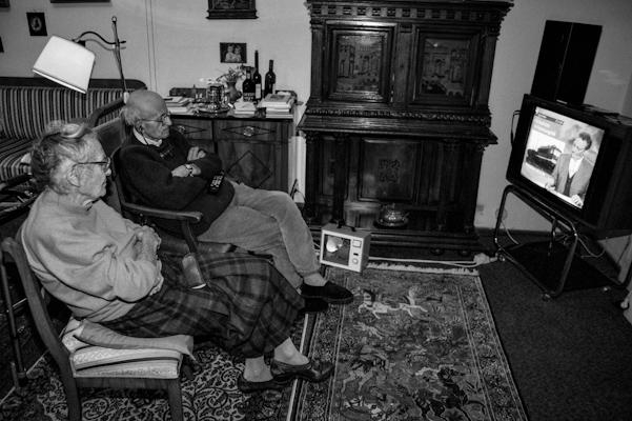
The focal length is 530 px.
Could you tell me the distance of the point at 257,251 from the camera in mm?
3115

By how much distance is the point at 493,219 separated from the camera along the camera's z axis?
4609mm

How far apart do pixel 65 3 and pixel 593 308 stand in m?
4.64

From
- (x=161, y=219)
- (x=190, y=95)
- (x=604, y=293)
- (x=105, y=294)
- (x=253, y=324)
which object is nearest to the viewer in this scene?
(x=105, y=294)

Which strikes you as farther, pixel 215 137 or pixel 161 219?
pixel 215 137

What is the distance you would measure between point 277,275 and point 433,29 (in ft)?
7.09

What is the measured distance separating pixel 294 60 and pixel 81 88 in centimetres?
172

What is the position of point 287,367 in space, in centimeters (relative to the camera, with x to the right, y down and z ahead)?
(-14, 78, 262)

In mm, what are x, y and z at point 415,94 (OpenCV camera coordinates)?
(713, -829, 3789)

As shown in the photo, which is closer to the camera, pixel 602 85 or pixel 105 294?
pixel 105 294

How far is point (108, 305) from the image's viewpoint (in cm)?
203

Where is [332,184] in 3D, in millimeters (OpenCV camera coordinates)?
(135, -207, 4262)

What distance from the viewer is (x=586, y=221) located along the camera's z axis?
10.9ft

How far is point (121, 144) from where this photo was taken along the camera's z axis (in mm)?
3045

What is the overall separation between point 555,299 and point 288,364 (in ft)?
6.44

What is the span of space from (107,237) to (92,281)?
250 mm

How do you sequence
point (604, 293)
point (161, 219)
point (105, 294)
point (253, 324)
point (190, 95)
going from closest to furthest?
point (105, 294)
point (253, 324)
point (161, 219)
point (604, 293)
point (190, 95)

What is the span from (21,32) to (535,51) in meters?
4.24

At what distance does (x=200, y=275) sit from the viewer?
2328 mm

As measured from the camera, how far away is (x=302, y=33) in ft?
14.0

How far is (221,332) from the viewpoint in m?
2.30

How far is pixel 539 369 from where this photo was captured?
9.41 feet
